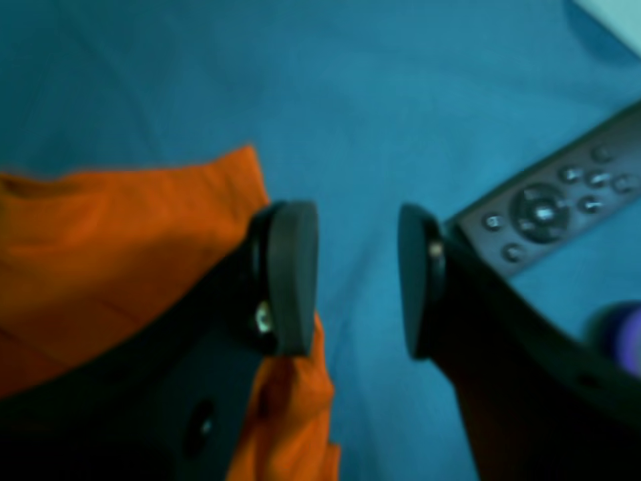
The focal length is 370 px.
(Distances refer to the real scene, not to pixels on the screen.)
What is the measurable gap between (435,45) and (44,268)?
0.233 meters

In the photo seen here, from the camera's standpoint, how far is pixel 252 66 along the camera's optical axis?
7.91 inches

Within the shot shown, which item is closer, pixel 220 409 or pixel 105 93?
pixel 220 409

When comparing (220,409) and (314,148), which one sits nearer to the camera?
(220,409)

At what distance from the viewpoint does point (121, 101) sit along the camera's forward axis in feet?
0.674

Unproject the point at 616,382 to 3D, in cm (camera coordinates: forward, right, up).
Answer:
(4.9, 4.3, -2.1)

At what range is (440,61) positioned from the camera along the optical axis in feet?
0.635

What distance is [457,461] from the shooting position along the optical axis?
0.604 feet

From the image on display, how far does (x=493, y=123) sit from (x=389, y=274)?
9.8cm

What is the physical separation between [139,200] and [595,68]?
252 mm

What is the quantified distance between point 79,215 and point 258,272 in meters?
0.151

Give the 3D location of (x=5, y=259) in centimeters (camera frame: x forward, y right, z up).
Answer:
(19.5, -15.5, -0.9)

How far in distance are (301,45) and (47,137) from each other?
144 mm

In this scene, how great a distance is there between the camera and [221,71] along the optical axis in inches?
7.95

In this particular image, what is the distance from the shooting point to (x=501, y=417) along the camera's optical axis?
0.066 metres

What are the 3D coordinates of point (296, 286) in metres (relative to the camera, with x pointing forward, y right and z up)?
(0.087, -0.005, -0.011)

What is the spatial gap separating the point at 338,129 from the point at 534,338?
0.521 ft

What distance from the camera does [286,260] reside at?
0.086m

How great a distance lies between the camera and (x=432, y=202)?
190 millimetres

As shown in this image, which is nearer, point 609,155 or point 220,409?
point 220,409

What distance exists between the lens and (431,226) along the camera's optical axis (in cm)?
8.6
